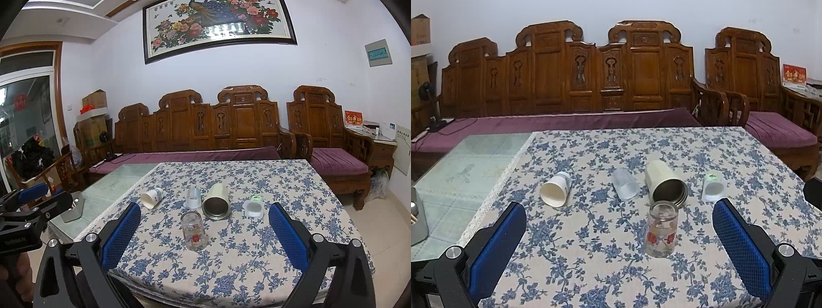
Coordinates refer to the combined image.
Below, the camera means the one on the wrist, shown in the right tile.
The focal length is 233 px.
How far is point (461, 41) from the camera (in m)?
1.540
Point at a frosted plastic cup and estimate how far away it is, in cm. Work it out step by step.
Location: (625, 184)
Edge pixels: (614, 170), (633, 197)
Apparent size = sqrt((633 - 614)^2 + (197 - 170)^2) = 33 px
Physical size: about 8.8 cm
Distance = focal length * physical size / apparent size = 233 * 8.8 / 33 = 62.1 cm
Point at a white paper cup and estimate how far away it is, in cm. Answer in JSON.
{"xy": [554, 189], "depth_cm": 54.5}
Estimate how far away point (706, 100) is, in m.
1.337
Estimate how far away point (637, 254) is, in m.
0.425
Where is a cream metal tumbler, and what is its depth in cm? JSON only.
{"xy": [665, 184], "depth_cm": 54.6}
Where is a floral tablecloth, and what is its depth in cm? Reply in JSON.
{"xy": [601, 258], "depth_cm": 41.7}
